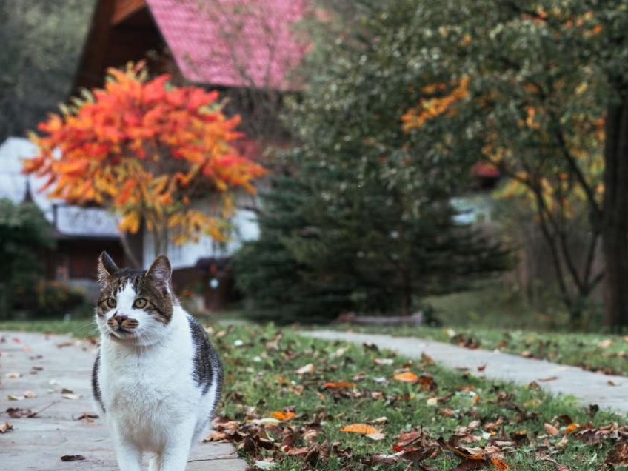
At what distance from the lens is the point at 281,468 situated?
454 centimetres

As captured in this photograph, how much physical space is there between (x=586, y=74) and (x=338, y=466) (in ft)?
25.8

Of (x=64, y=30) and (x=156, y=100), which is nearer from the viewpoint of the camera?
(x=156, y=100)

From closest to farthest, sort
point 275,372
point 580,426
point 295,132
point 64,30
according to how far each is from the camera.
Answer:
point 580,426
point 275,372
point 295,132
point 64,30

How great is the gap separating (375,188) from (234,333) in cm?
538

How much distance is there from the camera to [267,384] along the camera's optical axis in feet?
22.6

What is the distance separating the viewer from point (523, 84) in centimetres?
1215

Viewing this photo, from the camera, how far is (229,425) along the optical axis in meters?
5.66

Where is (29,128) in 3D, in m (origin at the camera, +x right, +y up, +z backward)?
(-10.17, 3.82, -36.28)

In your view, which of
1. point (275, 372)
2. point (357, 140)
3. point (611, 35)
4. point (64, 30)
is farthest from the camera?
point (64, 30)

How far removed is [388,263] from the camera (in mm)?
15140

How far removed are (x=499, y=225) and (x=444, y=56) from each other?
8.66m

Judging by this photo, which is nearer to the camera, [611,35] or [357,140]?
[611,35]

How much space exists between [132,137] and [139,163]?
738 millimetres

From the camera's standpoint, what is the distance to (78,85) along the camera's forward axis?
25.9 m

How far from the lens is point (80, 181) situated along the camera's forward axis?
1511 cm

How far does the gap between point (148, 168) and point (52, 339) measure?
3663 mm

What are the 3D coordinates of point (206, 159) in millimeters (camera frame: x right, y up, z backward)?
(-1563, 1109, -14825)

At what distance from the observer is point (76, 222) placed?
25439 millimetres

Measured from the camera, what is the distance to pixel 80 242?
26689mm

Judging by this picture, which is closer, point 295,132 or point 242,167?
point 242,167

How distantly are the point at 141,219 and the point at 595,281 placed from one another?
8.60 meters

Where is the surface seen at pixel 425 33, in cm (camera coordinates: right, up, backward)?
(138, 250, -1251)
